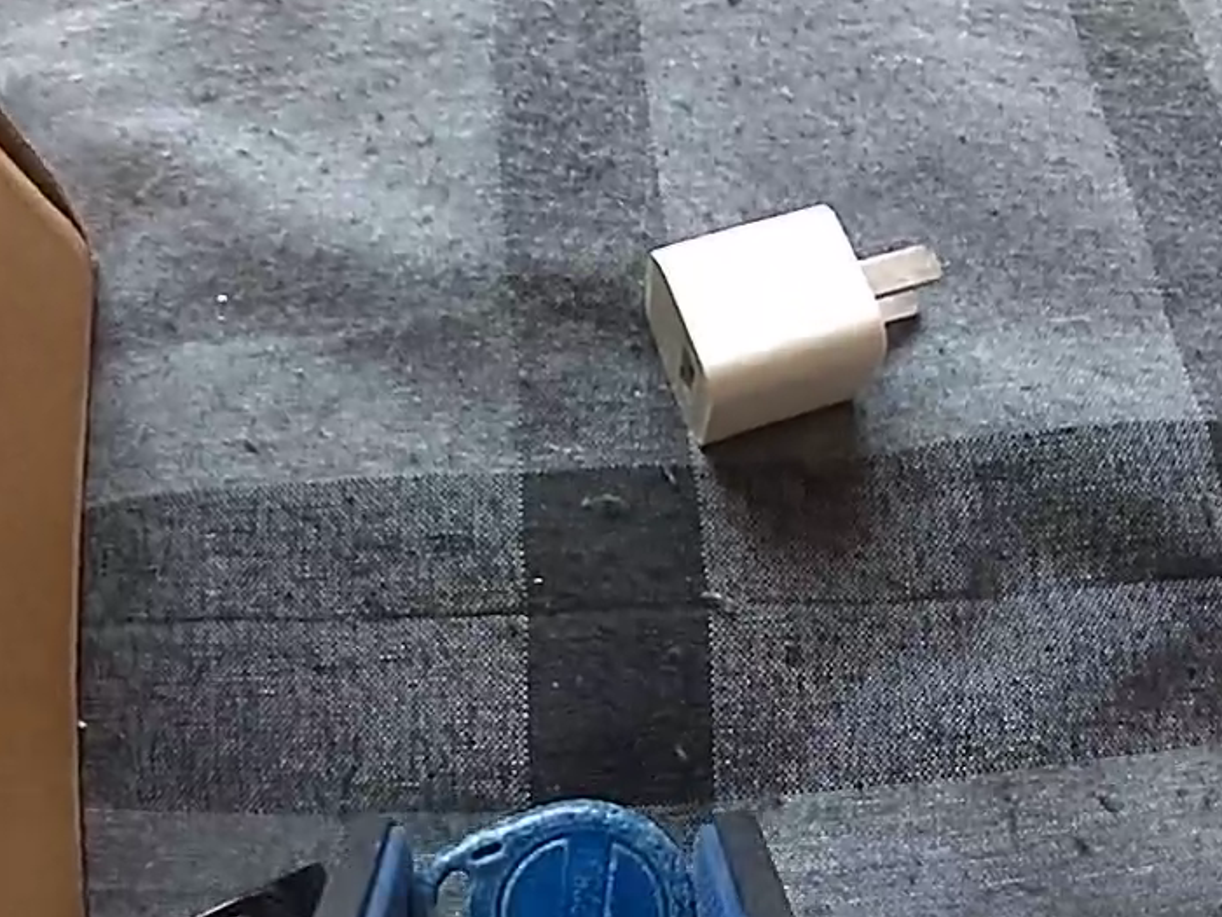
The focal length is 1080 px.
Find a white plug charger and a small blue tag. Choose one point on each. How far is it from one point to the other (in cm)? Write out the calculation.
White plug charger: pixel (772, 317), depth ≈ 15.0 cm
Small blue tag: pixel (559, 907), depth ≈ 11.3 cm
Gap in the image plane ≈ 7.9 cm
Depth gap = 15.0 - 11.3 = 3.7 cm
Total distance = sqrt(gap in the image plane^2 + depth gap^2) = sqrt(7.9^2 + 3.7^2) = 8.7 cm
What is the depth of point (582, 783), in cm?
16.0
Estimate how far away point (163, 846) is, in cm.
16.4
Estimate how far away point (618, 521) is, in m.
0.17
